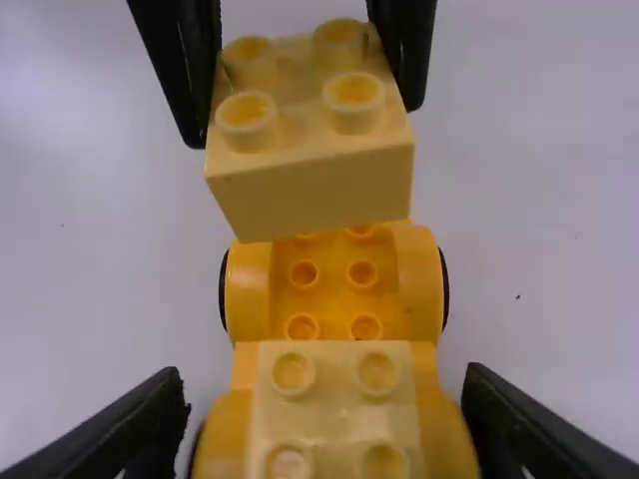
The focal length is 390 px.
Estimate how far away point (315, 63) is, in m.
0.070
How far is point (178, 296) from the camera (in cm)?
13.1
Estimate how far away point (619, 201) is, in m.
0.146
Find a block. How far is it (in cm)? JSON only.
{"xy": [312, 145], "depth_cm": 6.1}
